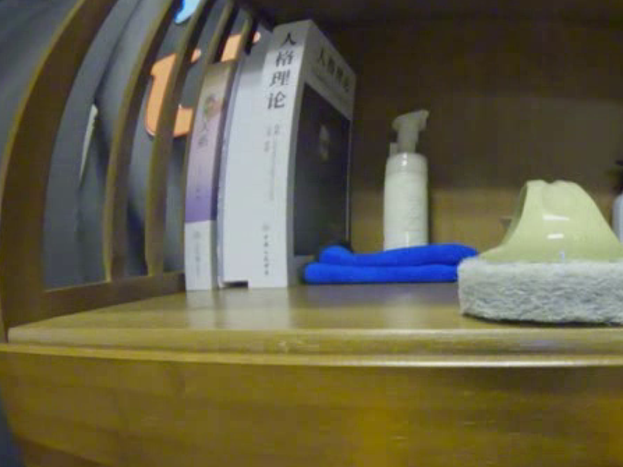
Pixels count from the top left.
Query: Seen from the camera, which is farther off, the pale green handle located at (558, 262) or the folded blue cloth located at (388, 265)?
Result: The folded blue cloth.
Query: Seen from the camera, which is farther off, the white spray bottle located at (406, 186) or the spot at (567, 432)?
Result: The white spray bottle located at (406, 186).
Query: What distance separates the spot at (562, 193) from the camera?
Result: 5.8 inches.
Query: please estimate depth for the spot at (547, 194)
Result: 5.9 inches.
Query: The spot at (481, 137) — depth?
Result: 18.5 inches.
